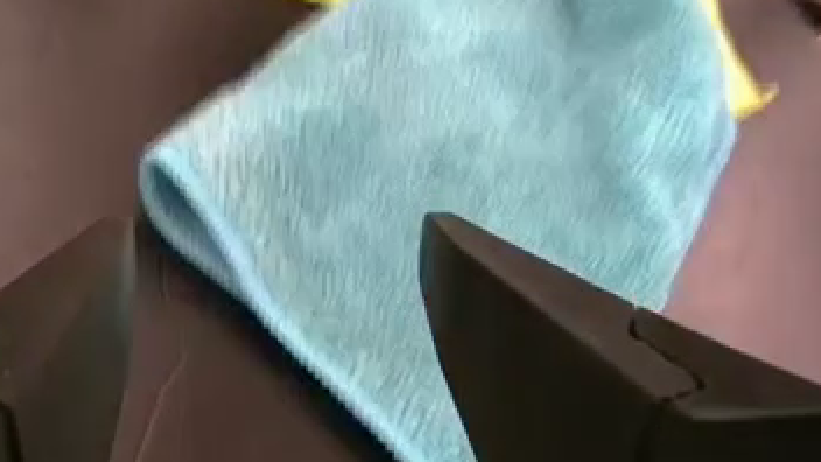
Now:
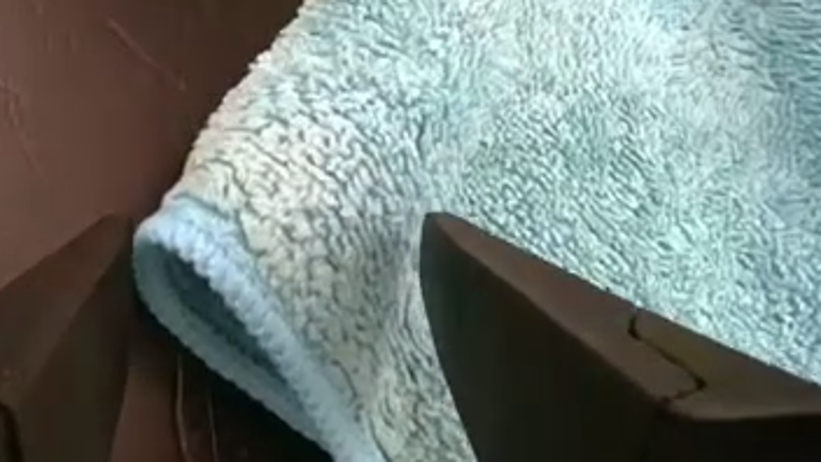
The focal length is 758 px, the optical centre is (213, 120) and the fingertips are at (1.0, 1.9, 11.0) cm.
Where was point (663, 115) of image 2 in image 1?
[498, 152]
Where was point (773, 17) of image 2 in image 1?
[577, 90]
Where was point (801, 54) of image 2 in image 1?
[593, 114]
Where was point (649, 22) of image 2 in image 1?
[493, 99]
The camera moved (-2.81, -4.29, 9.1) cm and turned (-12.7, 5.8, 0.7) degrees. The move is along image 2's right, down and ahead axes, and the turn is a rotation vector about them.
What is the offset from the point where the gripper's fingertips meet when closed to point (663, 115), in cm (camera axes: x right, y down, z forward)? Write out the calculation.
Match in image 1: (498, 152)
Lens distortion: small
With the camera's turn undone = (498, 152) rotated by (12.7, -5.8, -0.7) degrees = (416, -19)
Parallax in x = 416 - 663 = -247 px
Pixels from centre = 416 - 213 = 203 px
Depth = (focal length * move right - pixels from centre * move ahead) / parallax = (758 * (-2.81) - 203 * 9.1) / (-247) = (-2129.98 - 1847.3) / (-247) = -3977.28 / (-247) = 16.1 cm
Right of the camera = (x - centre x) * depth / focal length = (663 - 213) * 16.1 / 758 = 9.6 cm
Down from the camera = (y - centre y) * depth / focal length = (115 - 120) * 16.1 / 758 = -0.1 cm
From the fingertips = (right, down, depth) - fingertips = (9.6, -0.1, 16.1) - (1.0, 1.9, 11.0) = (8.6, -2.0, 5.1) cm
Is that point where the fingertips would close? no
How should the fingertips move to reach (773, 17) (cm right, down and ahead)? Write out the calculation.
Match in image 1: (577, 90)
Lens distortion: small
With the camera's turn undone = (577, 90) rotated by (12.7, -5.8, -0.7) degrees = (495, -82)
Parallax in x = 495 - 773 = -278 px
Pixels from centre = 495 - 213 = 282 px
Depth = (focal length * move right - pixels from centre * move ahead) / parallax = (758 * (-2.81) - 282 * 9.1) / (-278) = (-2129.98 - 2566.2) / (-278) = -4696.18 / (-278) = 16.9 cm
Right of the camera = (x - centre x) * depth / focal length = (773 - 213) * 16.9 / 758 = 12.5 cm
Down from the camera = (y - centre y) * depth / focal length = (17 - 120) * 16.9 / 758 = -2.3 cm
From the fingertips = (right, down, depth) - fingertips = (12.5, -2.3, 16.9) - (1.0, 1.9, 11.0) = (11.5, -4.2, 5.9) cm
Is that point where the fingertips would close? no
